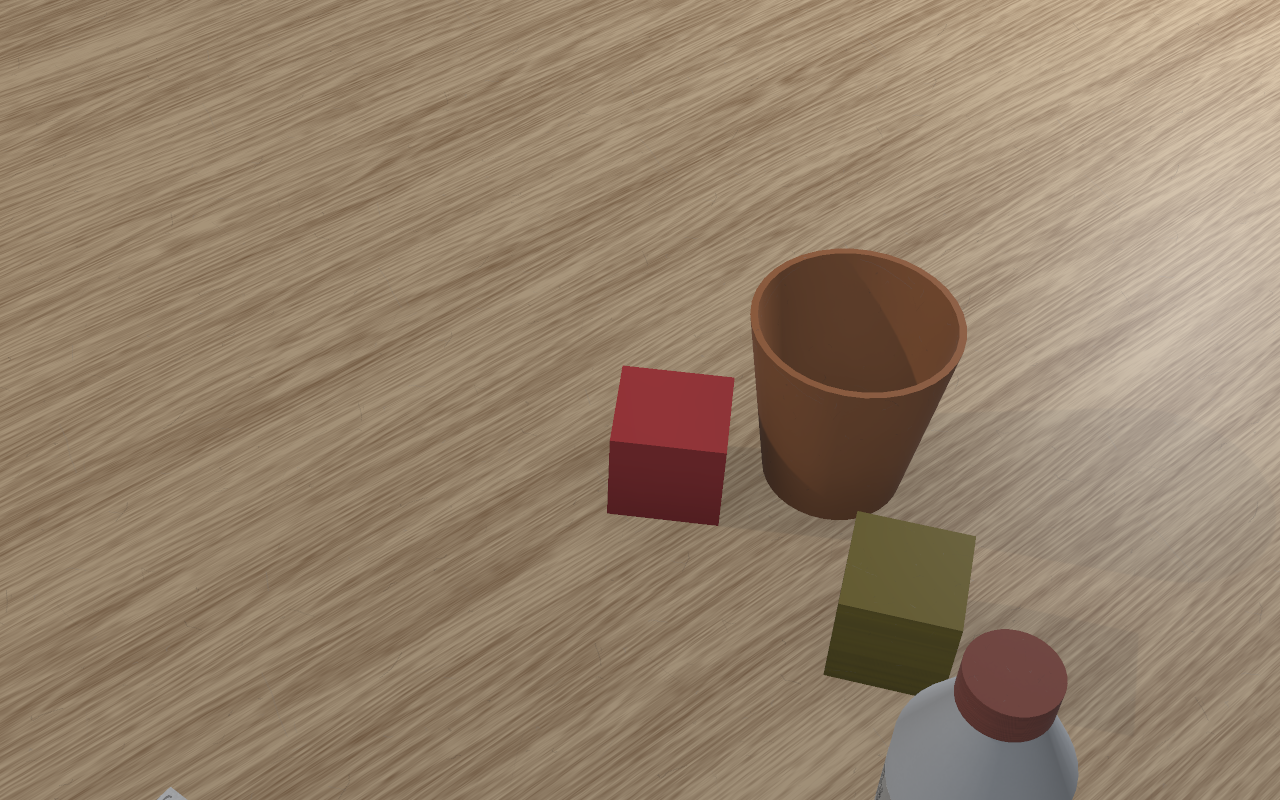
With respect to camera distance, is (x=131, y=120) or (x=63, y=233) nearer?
(x=63, y=233)

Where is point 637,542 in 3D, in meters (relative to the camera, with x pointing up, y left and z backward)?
(-0.059, 0.001, -0.679)

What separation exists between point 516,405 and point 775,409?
133 millimetres

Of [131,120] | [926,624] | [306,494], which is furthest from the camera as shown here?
[131,120]

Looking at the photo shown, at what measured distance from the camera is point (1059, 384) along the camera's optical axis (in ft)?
2.470

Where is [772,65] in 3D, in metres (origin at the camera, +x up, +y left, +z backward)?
(0.187, -0.074, -0.918)

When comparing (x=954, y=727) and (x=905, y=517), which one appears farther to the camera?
(x=905, y=517)

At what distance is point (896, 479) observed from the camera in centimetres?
68.3

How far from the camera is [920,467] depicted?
0.714 m

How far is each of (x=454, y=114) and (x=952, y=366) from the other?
356mm

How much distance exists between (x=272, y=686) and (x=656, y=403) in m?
0.188

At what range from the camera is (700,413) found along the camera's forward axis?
0.669m

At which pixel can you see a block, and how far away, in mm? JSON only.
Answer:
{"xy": [669, 445], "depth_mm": 656}

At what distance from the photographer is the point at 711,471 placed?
2.174 feet

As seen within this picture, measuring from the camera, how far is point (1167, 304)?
0.794 metres

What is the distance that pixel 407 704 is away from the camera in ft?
2.036

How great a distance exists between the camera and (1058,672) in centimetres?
46.7

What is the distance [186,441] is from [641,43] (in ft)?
1.208

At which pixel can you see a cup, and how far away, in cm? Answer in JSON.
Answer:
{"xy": [849, 347], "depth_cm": 70.5}
